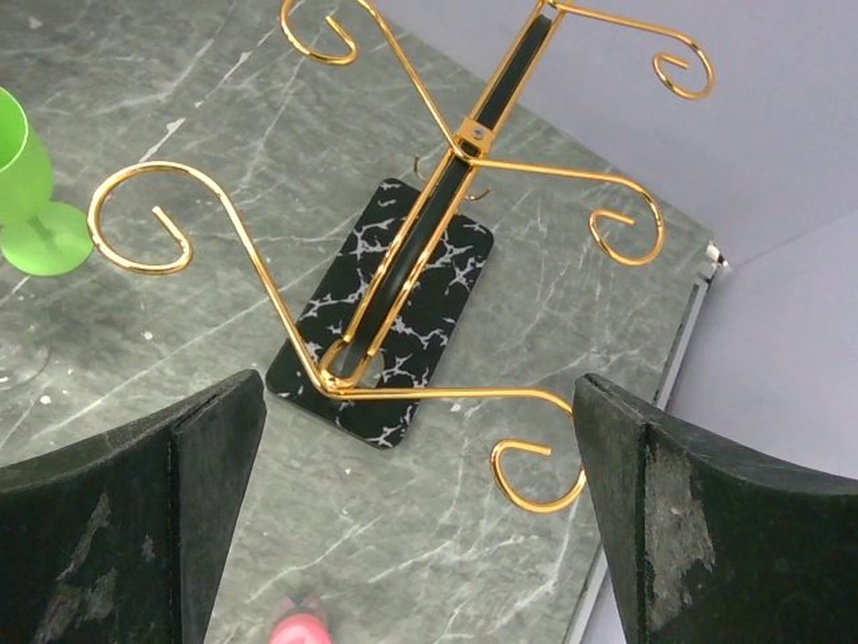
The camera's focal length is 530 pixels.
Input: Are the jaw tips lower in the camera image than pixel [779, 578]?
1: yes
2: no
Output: 2: no
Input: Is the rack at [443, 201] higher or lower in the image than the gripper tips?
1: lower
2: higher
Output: 2: higher
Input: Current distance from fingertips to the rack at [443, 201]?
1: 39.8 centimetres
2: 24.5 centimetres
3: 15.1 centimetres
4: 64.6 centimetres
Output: 3: 15.1 centimetres
